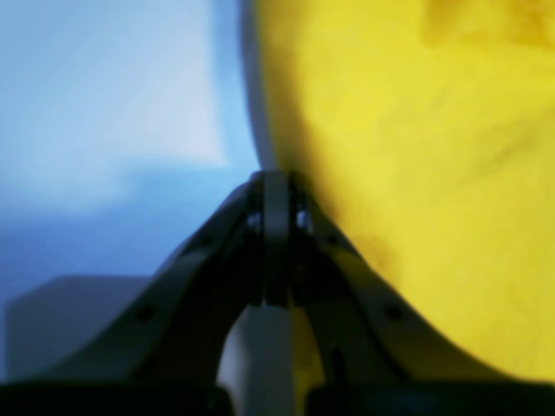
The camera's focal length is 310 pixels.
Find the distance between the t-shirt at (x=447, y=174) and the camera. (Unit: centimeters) Roughly 14 cm.
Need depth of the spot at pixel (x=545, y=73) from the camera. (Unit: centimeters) Roughly 16 cm.
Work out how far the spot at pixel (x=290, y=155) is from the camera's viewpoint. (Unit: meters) Roughly 0.13 m.
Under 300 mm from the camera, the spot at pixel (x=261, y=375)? Yes.
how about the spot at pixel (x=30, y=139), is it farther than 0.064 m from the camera Yes.
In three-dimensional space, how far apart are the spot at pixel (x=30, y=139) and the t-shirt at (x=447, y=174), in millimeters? Roughly 164 mm.
